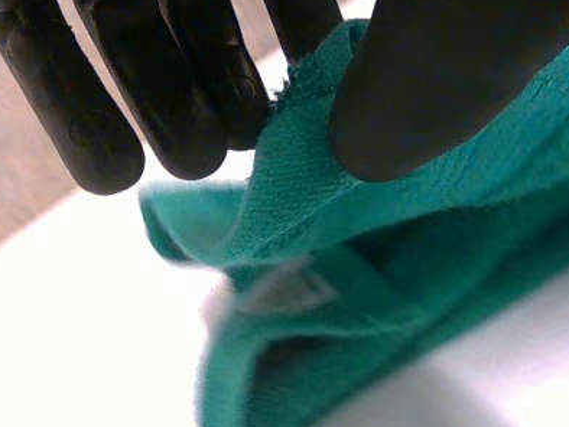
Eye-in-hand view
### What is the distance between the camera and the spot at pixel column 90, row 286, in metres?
0.437 metres.

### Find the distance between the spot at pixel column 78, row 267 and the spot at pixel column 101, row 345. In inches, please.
5.3 inches.

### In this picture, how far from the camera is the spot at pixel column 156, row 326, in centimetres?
34.5 centimetres.

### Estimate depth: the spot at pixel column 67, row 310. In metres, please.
0.423 metres.

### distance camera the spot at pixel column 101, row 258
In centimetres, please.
46.6 centimetres.

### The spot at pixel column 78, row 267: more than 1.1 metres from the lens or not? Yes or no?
No.

